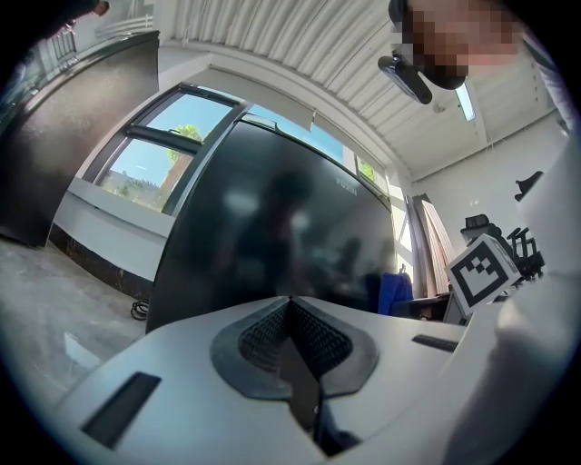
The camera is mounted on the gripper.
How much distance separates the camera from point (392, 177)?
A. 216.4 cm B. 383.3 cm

A

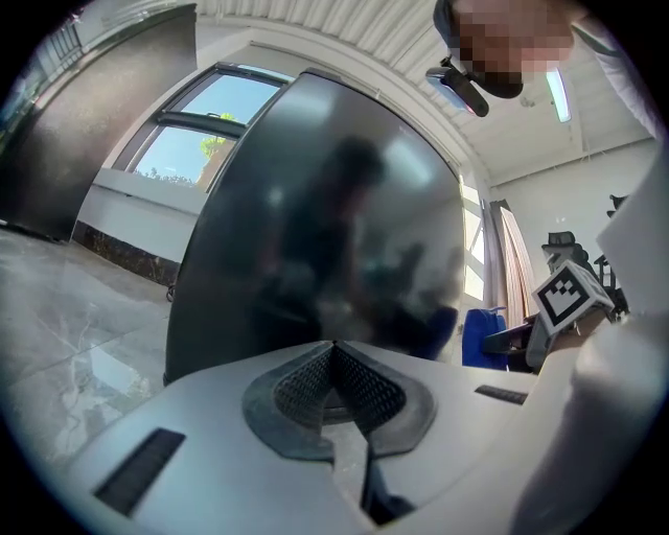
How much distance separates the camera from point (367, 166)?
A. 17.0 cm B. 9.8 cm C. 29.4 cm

A

